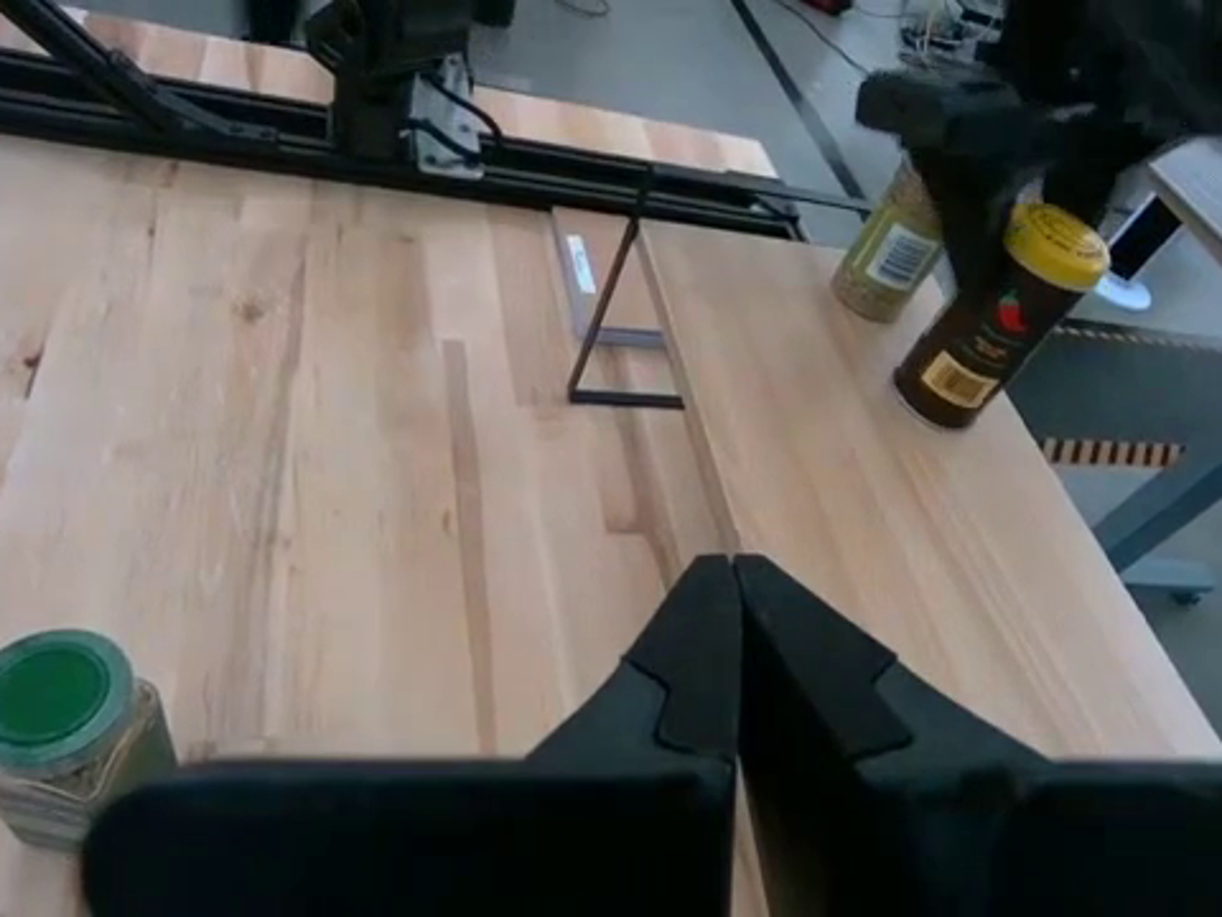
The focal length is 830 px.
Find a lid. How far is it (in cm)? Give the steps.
Location: (1037, 266)
Edge pixels: (1011, 222), (1104, 274)
Size in the image = sqrt((1104 - 1011)^2 + (274 - 222)^2) = 107 px
Physical size: about 4.7 cm
Distance = focal length * physical size / size in the image = 830 * 4.7 / 107 = 36.5 cm
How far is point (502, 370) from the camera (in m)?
0.567
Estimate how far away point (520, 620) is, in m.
0.451
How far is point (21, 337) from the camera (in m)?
0.465
